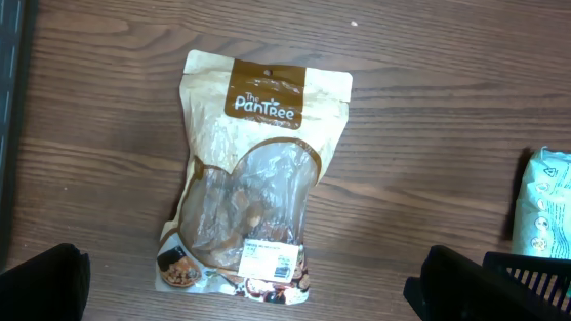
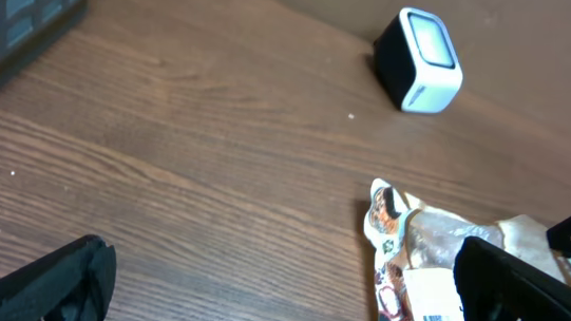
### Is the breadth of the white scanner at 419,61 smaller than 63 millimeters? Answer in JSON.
{"estimate": false}

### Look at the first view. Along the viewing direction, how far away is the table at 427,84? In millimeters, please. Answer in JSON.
{"estimate_mm": 338}

